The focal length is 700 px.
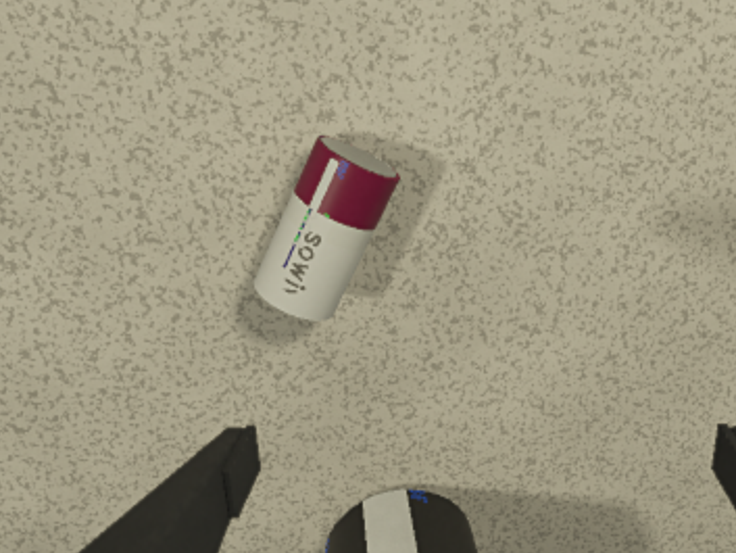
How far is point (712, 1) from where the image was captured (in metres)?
0.258

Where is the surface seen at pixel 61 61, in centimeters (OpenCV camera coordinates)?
(-10.3, -7.3, 25.5)

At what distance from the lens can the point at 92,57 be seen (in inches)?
10.03

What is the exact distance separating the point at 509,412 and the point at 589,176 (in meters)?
0.117

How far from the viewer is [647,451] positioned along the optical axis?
13.48 inches

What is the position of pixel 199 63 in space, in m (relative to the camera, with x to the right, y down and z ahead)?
(-0.058, -0.074, 0.257)

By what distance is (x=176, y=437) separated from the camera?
0.317m

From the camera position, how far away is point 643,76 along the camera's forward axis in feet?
0.879

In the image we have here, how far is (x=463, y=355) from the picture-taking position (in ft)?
1.023

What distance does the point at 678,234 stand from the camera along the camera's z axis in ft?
0.970

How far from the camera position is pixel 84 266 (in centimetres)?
28.4
